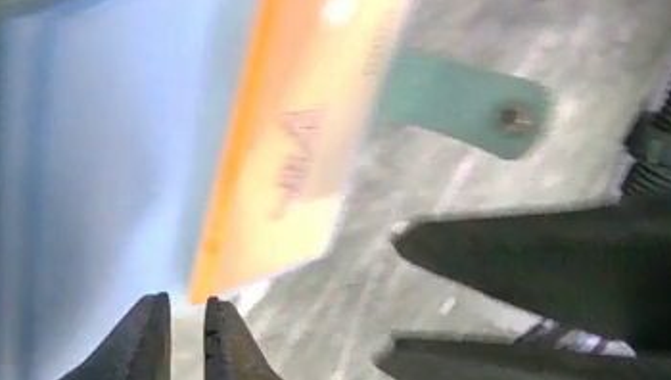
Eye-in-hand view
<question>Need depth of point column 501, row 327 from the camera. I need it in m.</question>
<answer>Close to 0.493 m.</answer>
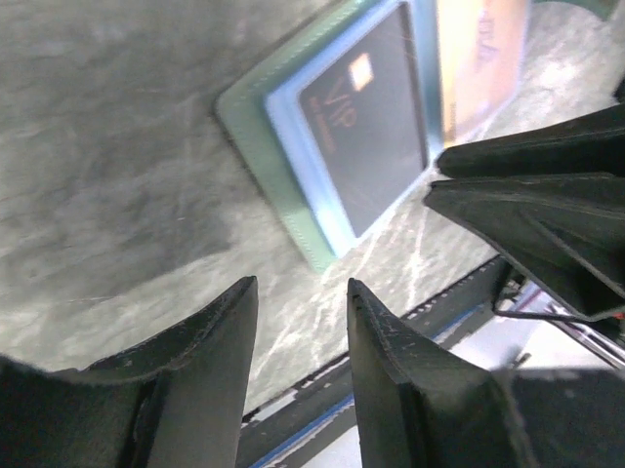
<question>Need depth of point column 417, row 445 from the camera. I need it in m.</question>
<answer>Close to 0.055 m.</answer>
